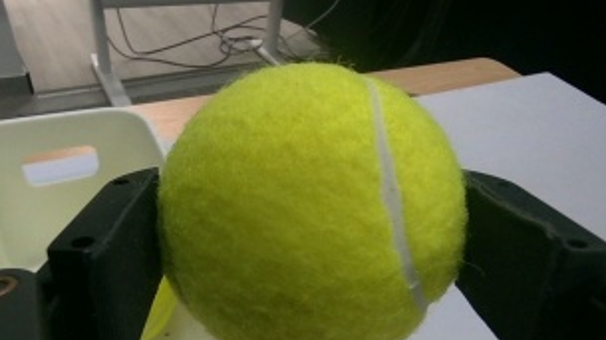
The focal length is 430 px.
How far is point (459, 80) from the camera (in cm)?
63.3
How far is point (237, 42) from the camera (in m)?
2.237
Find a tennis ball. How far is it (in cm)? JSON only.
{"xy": [310, 191], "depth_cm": 7.9}
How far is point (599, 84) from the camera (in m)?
1.124
